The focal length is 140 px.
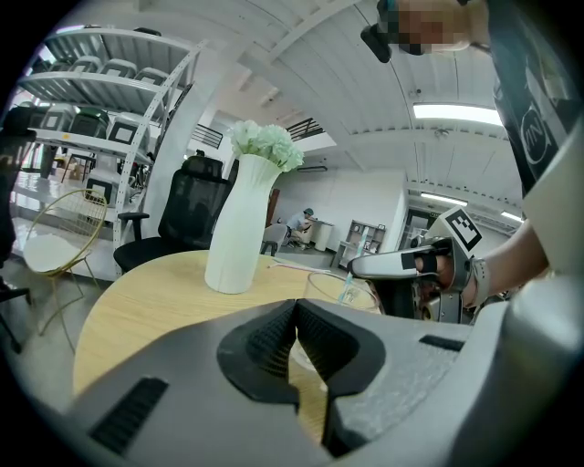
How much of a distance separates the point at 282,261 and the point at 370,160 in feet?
12.06

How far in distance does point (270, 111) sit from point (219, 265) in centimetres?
855.5

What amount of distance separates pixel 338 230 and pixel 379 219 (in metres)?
1.09

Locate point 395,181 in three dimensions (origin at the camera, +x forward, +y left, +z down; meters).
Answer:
(2.743, -2.452, -1.245)

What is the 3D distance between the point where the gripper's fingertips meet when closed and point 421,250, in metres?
0.15

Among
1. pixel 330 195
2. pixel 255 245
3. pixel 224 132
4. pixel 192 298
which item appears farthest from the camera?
pixel 224 132

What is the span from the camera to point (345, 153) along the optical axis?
3.08 m

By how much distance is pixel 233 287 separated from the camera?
21.7cm

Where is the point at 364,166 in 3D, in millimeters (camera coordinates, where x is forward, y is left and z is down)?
(3111, -1834, -1711)

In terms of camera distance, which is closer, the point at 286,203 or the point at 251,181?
the point at 251,181

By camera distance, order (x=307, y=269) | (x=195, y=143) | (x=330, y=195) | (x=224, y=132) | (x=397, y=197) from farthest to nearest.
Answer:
(x=224, y=132)
(x=195, y=143)
(x=330, y=195)
(x=397, y=197)
(x=307, y=269)

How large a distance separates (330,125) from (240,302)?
2.78 m

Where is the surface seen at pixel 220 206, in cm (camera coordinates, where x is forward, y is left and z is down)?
(96.8, 55.3, -20.0)

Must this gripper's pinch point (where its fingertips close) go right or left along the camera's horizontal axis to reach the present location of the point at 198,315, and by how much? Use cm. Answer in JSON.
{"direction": "left", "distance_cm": 13.1}

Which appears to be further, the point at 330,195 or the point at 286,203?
the point at 286,203

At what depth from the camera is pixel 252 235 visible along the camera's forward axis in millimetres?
227

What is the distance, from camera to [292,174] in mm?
5143

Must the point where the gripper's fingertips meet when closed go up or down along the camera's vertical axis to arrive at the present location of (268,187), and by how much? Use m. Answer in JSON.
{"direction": "up", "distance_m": 0.135}

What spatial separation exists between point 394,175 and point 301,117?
5.24 m

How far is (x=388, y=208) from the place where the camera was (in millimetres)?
2830

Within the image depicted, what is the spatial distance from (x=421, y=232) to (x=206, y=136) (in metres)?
9.55

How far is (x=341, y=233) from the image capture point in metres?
3.55

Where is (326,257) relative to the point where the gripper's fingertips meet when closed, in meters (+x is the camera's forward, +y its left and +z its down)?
(3.109, -0.784, 0.543)

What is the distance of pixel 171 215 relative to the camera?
2.780 feet

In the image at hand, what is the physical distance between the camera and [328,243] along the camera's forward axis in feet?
12.40

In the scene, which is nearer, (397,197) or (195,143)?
(397,197)

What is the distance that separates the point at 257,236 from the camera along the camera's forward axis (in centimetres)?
23.8
